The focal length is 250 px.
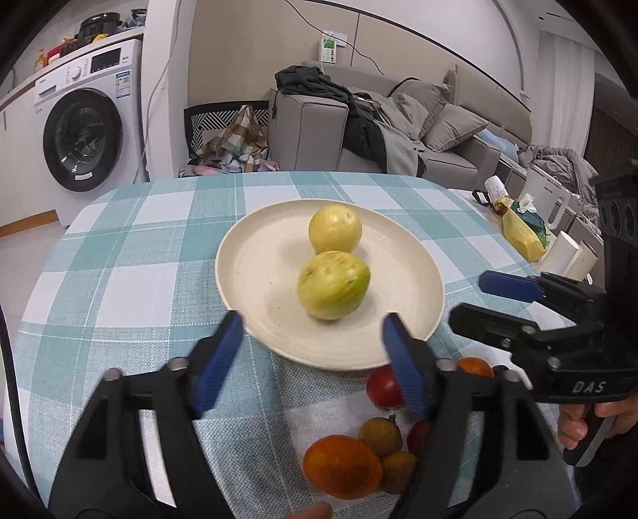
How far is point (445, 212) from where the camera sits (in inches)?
14.71

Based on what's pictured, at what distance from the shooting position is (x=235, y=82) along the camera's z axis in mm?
1180

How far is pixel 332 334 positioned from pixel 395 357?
0.088 metres

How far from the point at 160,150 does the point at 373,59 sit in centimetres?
143.7

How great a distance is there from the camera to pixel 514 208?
548 millimetres

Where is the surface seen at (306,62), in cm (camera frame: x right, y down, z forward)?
(-3.0, -112.4, 115.8)

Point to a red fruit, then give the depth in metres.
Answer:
[383,387], 0.124 metres

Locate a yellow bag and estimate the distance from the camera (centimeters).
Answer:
[522, 235], 45.4 centimeters

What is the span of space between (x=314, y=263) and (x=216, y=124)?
147.0 centimetres

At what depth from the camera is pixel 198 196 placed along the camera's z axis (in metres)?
0.307

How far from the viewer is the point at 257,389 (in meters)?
0.137

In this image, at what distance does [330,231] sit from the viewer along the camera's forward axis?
0.209 m

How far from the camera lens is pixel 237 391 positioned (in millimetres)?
133

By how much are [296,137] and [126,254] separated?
78.1 centimetres

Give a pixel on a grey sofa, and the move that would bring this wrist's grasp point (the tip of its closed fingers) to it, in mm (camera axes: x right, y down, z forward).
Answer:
(448,166), offset (729, -476, 977)

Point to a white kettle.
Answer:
[552, 199]

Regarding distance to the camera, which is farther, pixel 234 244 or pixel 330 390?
pixel 234 244

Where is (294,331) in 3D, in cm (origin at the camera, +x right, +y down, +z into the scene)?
(-1.3, 5.9, 17.0)

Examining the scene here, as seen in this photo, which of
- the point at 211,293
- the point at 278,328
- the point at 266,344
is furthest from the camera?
the point at 211,293

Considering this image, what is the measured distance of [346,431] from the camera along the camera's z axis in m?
0.120

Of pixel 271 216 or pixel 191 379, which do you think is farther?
pixel 271 216

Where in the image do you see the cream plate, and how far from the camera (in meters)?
(239,255), 0.214 meters
